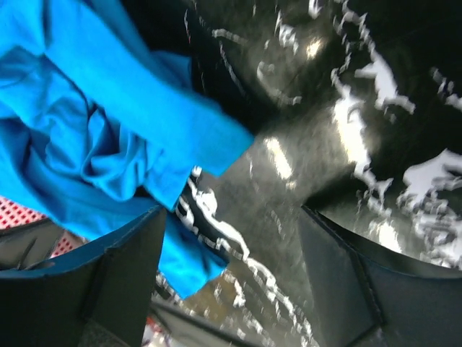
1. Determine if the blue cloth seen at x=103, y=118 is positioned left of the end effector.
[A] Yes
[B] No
A
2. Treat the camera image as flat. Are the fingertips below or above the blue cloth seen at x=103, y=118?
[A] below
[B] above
A
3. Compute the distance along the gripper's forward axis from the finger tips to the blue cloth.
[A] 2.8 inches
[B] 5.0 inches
A
